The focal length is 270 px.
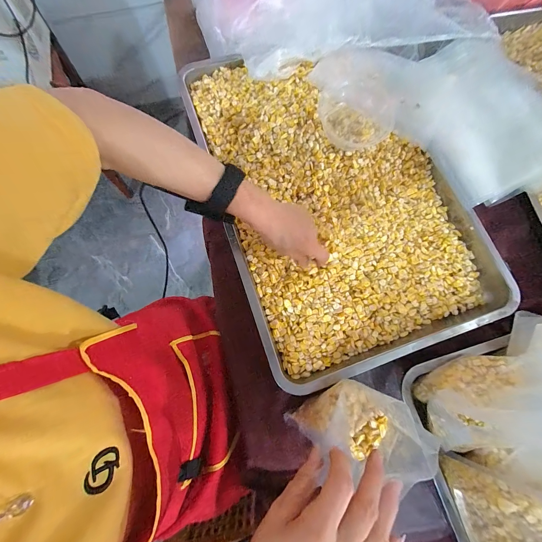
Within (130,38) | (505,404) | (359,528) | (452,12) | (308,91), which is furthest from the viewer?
(130,38)

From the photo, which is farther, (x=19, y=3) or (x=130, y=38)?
(x=130, y=38)

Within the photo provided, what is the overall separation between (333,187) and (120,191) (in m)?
1.059

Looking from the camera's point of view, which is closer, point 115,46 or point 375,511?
point 375,511

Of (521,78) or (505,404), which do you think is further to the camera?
(521,78)

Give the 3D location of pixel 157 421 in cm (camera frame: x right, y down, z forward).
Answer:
(-11.7, 15.4, 27.2)

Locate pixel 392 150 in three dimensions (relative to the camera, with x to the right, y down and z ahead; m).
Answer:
(0.212, -0.210, 0.463)

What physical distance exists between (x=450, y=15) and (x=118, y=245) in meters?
1.251

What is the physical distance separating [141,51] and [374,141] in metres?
1.125

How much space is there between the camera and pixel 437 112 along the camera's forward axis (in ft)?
1.550

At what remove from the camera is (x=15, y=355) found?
18.7cm

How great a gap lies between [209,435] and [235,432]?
4.2 cm

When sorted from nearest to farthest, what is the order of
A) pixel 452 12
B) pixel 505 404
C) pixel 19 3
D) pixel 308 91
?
pixel 505 404 < pixel 308 91 < pixel 452 12 < pixel 19 3

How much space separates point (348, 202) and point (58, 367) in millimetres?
427

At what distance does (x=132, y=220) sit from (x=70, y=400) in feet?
3.631

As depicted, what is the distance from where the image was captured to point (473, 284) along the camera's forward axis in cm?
42.9

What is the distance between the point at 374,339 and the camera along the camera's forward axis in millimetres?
400

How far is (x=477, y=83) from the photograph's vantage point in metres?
0.484

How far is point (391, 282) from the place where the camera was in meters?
0.418

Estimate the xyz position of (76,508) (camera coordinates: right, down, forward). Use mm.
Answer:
(-136, 166, 185)

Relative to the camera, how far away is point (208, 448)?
40.7 centimetres

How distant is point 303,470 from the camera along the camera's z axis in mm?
223

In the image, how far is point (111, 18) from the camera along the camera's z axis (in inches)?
37.22
